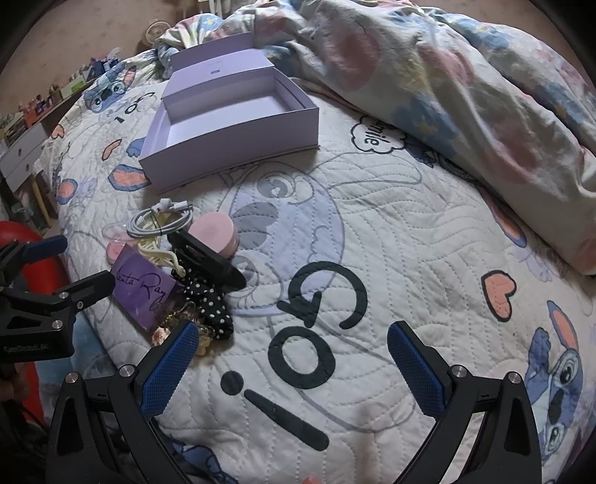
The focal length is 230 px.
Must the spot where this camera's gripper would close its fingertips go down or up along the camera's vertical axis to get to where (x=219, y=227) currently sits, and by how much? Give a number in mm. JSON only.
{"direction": "up", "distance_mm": 62}

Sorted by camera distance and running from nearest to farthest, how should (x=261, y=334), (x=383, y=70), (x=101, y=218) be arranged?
(x=261, y=334) < (x=101, y=218) < (x=383, y=70)

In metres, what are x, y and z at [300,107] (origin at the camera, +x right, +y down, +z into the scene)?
(0.009, -0.211, 0.282)

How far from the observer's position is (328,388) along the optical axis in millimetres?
146

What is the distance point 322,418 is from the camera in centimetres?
13.0

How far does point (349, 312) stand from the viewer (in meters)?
0.18

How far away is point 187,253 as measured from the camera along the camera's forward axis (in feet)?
0.60

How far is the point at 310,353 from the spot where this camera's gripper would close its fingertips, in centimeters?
5.3

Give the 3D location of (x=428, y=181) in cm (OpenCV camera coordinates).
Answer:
(17.9, -9.7, 25.7)

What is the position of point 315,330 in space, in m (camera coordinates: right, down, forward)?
(0.017, 0.060, 0.174)

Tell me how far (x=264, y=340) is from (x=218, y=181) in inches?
7.54

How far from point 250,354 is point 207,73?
1.606ft

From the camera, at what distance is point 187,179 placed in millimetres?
255

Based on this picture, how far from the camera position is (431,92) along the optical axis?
232 mm

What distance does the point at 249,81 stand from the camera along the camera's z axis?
1.109 ft

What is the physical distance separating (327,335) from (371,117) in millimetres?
374

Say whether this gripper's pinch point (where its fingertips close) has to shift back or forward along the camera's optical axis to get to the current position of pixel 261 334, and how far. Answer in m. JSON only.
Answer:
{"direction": "forward", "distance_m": 0.042}

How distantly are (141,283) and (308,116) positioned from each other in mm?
249

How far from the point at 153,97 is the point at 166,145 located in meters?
0.32

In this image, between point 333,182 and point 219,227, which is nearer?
point 219,227

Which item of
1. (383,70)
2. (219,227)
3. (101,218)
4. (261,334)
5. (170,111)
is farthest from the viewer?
(170,111)

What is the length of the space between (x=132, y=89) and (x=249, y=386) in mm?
969

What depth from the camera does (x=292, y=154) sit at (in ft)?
0.90

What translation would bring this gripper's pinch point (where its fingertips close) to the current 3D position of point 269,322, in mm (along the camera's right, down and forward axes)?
(-20, 17, 48)

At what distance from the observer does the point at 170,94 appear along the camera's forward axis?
0.30m

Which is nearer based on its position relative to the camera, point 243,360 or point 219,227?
point 243,360

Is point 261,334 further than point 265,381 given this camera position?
Yes
